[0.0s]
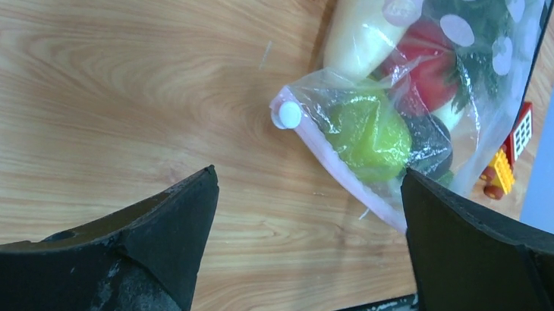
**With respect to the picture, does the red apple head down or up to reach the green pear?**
down

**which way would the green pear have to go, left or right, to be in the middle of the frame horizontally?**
left

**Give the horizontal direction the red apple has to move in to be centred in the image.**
left

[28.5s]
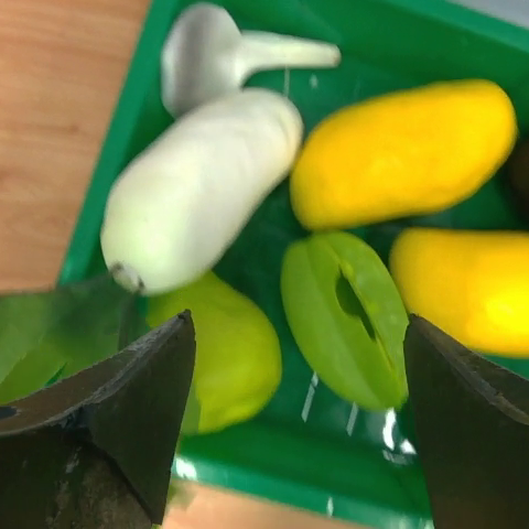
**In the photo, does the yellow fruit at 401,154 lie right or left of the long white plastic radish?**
right

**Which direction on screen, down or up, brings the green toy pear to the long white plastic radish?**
up

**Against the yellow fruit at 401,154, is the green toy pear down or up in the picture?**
down

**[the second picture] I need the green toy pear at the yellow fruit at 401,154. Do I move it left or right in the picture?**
right

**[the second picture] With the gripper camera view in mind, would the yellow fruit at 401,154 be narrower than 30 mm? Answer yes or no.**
no

